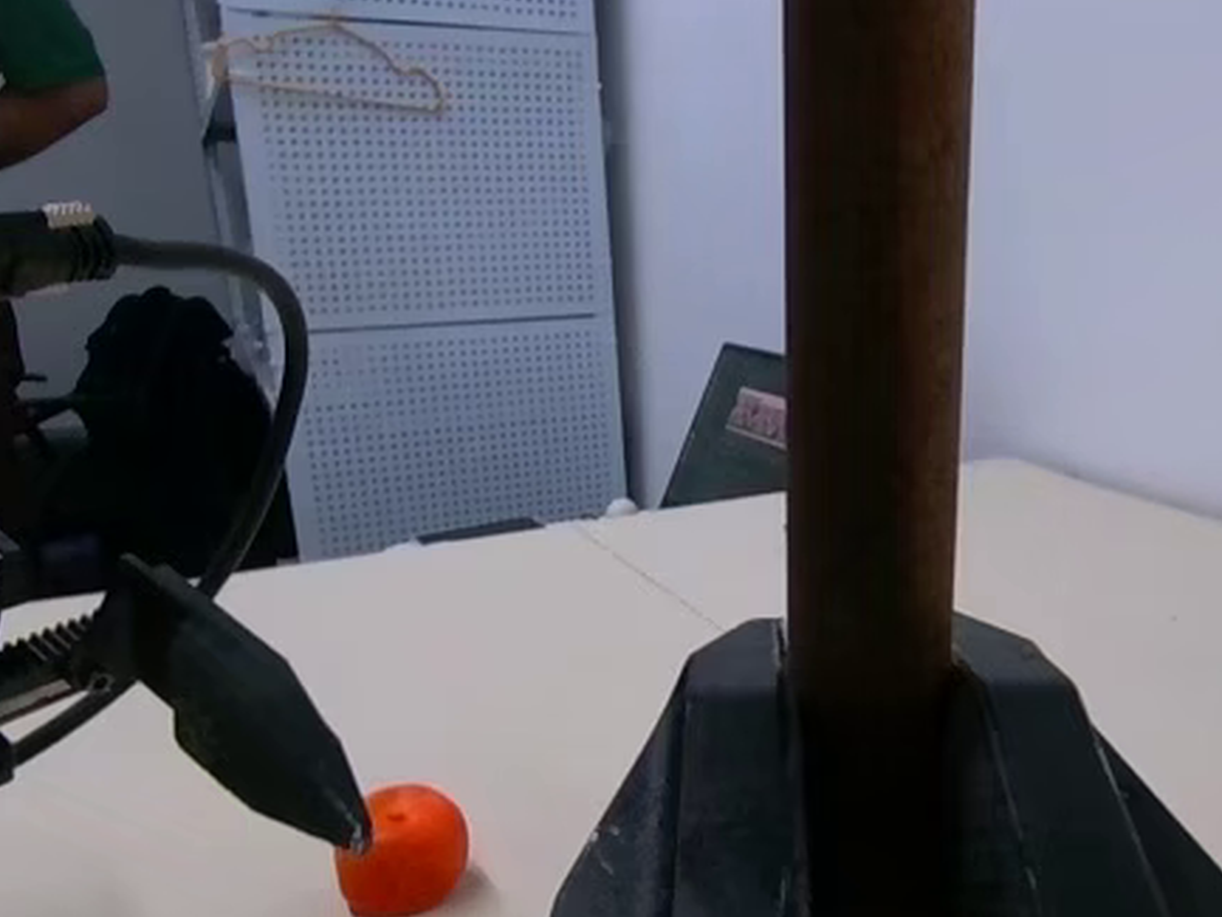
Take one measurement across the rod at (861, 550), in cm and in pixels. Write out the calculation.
Real size ≈ 1.1 cm
Opposite edges: (788, 550), (952, 550)
Size in pixels = 952 - 788 = 164 px
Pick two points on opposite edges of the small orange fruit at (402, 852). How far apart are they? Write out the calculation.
Real size ≈ 4.0 cm
Opposite edges: (402, 785), (402, 915)
Size in pixels = 915 - 785 = 130 px
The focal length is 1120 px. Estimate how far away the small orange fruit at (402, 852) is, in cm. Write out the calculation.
Distance from the camera = focal length × real size / size in pixels = 1120 × 4.0 / 130 = 34.5 cm
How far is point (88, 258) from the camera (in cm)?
19.9
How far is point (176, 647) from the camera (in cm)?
19.0
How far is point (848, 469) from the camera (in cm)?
7.5
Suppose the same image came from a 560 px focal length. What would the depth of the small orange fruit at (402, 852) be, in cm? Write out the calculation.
Distance from the camera = focal length × real size / size in pixels = 560 × 4.0 / 130 = 17.2 cm
